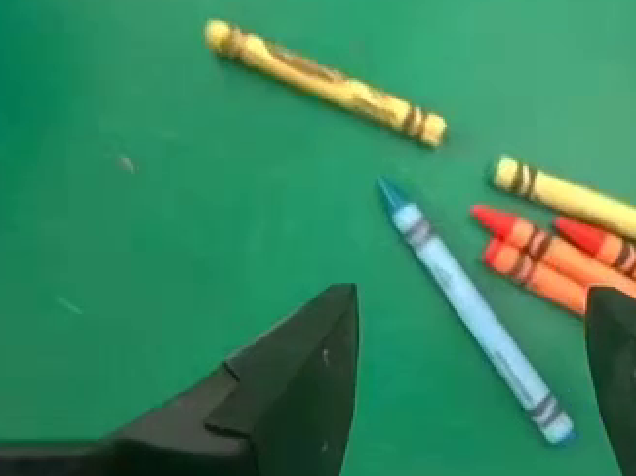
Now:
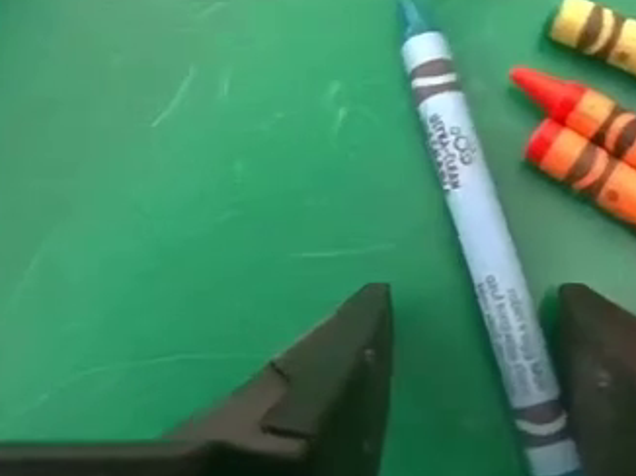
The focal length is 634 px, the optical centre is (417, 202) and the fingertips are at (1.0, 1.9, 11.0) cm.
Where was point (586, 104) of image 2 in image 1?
[517, 227]
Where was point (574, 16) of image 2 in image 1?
[507, 172]
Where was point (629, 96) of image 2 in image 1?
[542, 219]
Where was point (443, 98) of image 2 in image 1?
[430, 247]
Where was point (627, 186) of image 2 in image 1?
[545, 277]
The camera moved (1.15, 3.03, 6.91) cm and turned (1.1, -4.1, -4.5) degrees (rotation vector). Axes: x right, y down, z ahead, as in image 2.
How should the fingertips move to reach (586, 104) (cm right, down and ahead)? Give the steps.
In image 1: (517, 227)
Lens distortion: small
Without the rotation = (517, 227) rotated by (-1.1, 4.1, 4.5) degrees = (561, 249)
Shift in y = 249 - 104 = 145 px
Pixels from centre = 249 - 202 = 47 px
Depth = (focal length * move down - pixels from centre * move ahead) / shift = (634 * 3.03 - 47 * 6.91) / 145 = (1921.02 - 324.77) / 145 = 1596.25 / 145 = 11.0 cm
Right of the camera = (x - centre x) * depth / focal length = (586 - 417) * 11.0 / 634 = 2.9 cm
Down from the camera = (y - centre y) * depth / focal length = (104 - 202) * 11.0 / 634 = -1.7 cm
From the fingertips = (right, down, depth) - fingertips = (2.9, -1.7, 11.0) - (1.0, 1.9, 11.0) = (1.9, -3.6, 0.0) cm
Is that point where the fingertips would close? no
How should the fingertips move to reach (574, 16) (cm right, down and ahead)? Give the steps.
In image 1: (507, 172)
Lens distortion: small
Without the rotation = (507, 172) rotated by (-1.1, 4.1, 4.5) degrees = (555, 193)
Shift in y = 193 - 16 = 177 px
Pixels from centre = 193 - 202 = -9 px
Depth = (focal length * move down - pixels from centre * move ahead) / shift = (634 * 3.03 - (-9) * 6.91) / 177 = (1921.02 - (-62.19)) / 177 = 1983.21 / 177 = 11.2 cm
Right of the camera = (x - centre x) * depth / focal length = (574 - 417) * 11.2 / 634 = 2.8 cm
Down from the camera = (y - centre y) * depth / focal length = (16 - 202) * 11.2 / 634 = -3.3 cm
From the fingertips = (right, down, depth) - fingertips = (2.8, -3.3, 11.2) - (1.0, 1.9, 11.0) = (1.8, -5.2, 0.2) cm
Is that point where the fingertips would close? no
